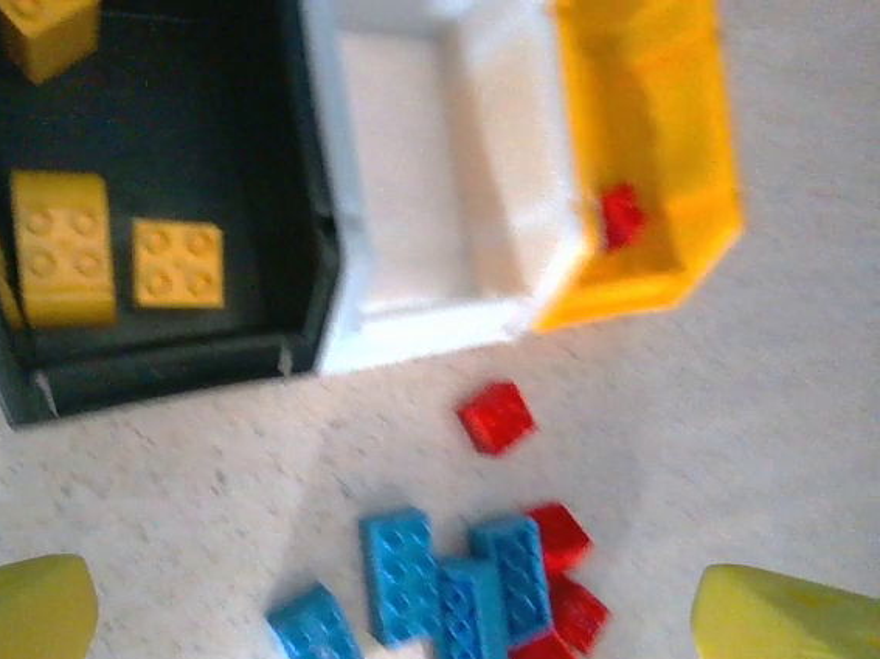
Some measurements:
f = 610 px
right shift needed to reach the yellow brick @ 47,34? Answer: no
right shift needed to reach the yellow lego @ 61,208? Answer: no
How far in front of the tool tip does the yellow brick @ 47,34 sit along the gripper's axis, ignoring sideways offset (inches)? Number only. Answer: 7
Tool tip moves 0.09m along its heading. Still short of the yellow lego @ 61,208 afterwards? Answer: yes
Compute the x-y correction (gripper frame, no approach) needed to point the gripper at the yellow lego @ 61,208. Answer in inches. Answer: 5 left; 1 up
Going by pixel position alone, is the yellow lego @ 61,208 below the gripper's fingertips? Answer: no
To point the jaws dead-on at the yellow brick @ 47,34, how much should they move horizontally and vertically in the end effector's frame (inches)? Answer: 5 left; 3 up
